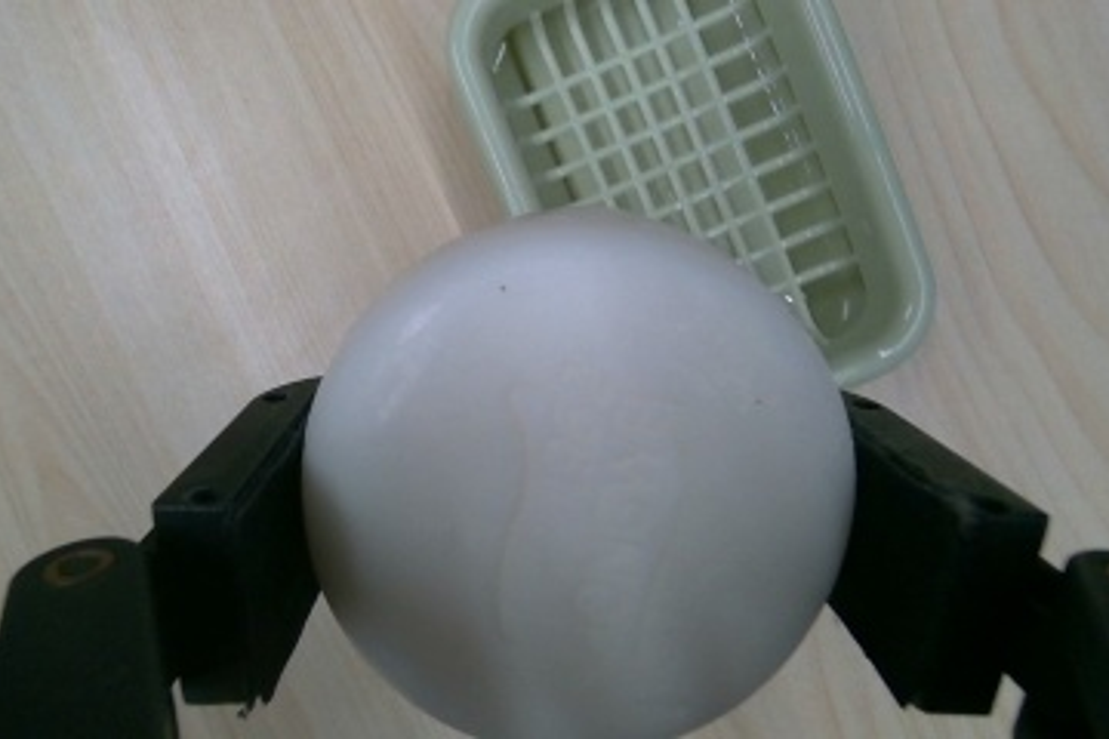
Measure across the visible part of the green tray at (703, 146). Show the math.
Physical size: about 9.3 cm
Edge pixels: (500, 193), (904, 193)
Size in pixels = 904 - 500 = 404 px
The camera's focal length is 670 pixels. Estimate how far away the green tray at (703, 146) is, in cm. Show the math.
Depth = focal length * physical size / size in pixels = 670 * 9.3 / 404 = 15.4 cm
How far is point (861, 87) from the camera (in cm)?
15.1
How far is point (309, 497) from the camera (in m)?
0.076
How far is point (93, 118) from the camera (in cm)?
18.7
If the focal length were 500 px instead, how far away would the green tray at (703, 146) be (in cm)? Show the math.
Depth = focal length * physical size / size in pixels = 500 * 9.3 / 404 = 11.5 cm
